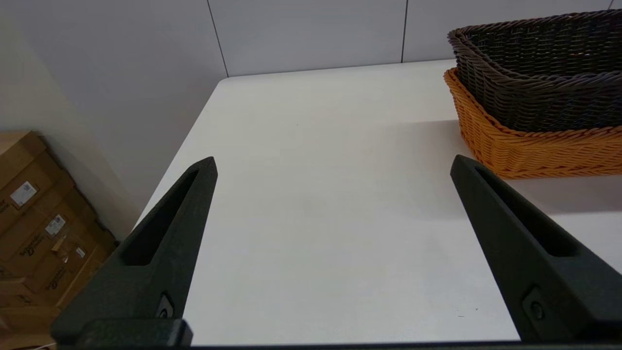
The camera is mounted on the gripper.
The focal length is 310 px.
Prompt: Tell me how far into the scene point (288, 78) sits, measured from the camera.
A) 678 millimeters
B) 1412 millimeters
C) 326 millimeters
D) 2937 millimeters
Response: A

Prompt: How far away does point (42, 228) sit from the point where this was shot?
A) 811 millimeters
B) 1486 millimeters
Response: A

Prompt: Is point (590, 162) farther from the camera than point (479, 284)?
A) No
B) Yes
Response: B

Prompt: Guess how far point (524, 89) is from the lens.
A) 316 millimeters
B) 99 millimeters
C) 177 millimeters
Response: A

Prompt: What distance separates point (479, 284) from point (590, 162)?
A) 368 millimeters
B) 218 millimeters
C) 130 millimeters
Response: B

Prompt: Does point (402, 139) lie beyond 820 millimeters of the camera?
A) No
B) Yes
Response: A

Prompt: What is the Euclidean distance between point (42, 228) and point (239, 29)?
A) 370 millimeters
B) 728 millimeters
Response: B

